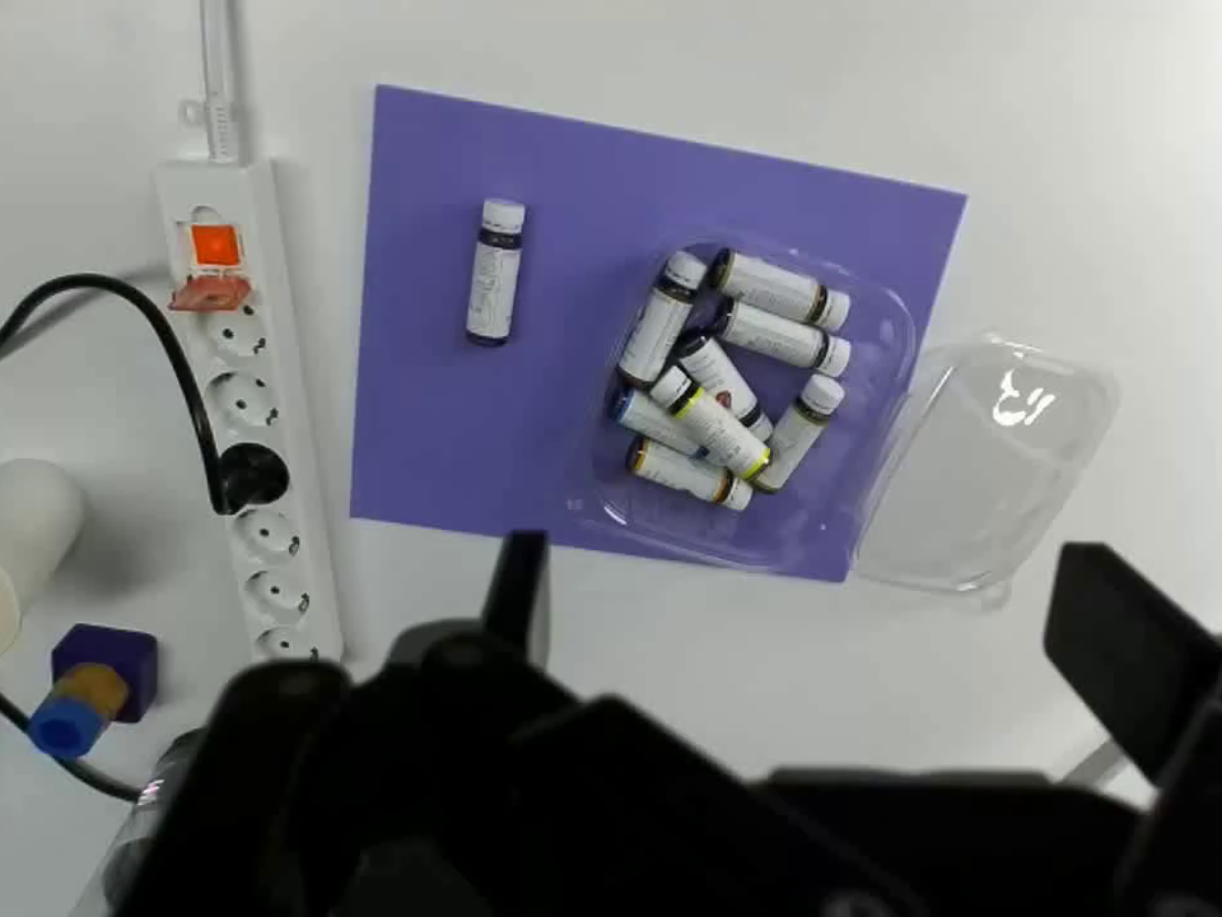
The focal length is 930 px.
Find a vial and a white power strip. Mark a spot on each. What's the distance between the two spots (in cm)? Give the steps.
Vial: at (498, 259), depth ≈ 50.3 cm
White power strip: at (237, 341), depth ≈ 51.6 cm
Offset in the image plane ≈ 15.2 cm
Depth offset = 51.6 − 50.3 = 1.3 cm
Total distance = √(offset in the image plane² + depth offset²) = √(15.2² + 1.3²) = 15.3 cm
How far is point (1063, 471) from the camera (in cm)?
60.5
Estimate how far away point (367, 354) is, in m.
0.549
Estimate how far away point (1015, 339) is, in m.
0.563
